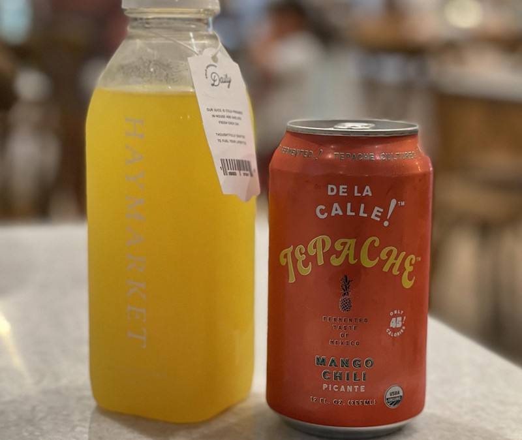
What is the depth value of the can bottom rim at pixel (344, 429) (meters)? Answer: about 0.475 m
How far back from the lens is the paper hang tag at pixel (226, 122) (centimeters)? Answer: about 50.2 cm
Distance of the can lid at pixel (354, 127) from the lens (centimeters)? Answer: about 47.8 cm
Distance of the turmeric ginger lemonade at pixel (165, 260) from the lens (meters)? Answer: about 0.496 m
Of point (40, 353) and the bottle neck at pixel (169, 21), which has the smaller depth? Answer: the bottle neck at pixel (169, 21)
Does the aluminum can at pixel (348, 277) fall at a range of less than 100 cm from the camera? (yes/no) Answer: yes
